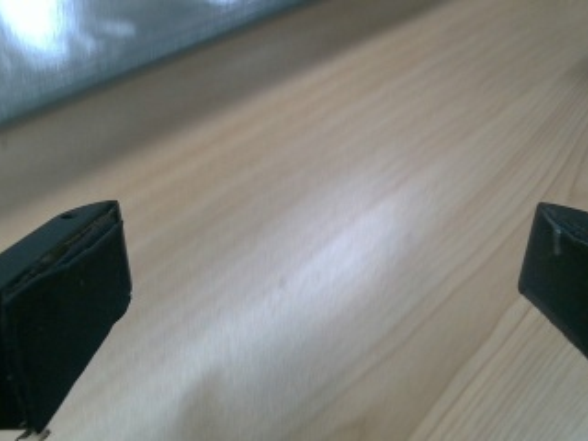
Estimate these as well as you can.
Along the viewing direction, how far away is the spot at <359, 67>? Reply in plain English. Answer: 23.5 cm from the camera.
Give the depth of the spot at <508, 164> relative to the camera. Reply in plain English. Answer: Roughly 19.5 cm.
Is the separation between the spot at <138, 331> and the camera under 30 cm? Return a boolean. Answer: true
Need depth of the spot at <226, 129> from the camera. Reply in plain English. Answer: That's 20.1 cm.
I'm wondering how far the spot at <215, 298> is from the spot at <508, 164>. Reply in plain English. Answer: approx 15.4 cm
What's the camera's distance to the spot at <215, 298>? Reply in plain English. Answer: It's 15.0 cm away.
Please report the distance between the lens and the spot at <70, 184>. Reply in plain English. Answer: The spot at <70, 184> sits about 17.8 cm away.
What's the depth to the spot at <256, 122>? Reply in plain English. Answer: Roughly 20.5 cm from the viewpoint.
